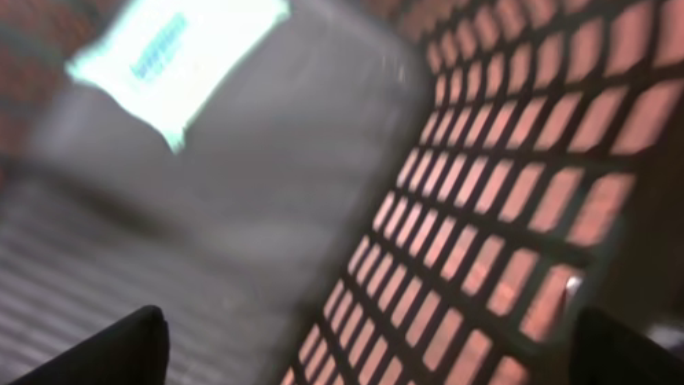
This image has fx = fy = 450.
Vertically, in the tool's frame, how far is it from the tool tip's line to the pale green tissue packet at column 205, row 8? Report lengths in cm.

4.0 up

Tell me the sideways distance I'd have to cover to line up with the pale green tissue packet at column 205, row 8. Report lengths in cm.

10.6 left

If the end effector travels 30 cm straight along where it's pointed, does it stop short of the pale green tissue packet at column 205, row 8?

no

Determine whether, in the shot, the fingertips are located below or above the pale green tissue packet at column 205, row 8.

below

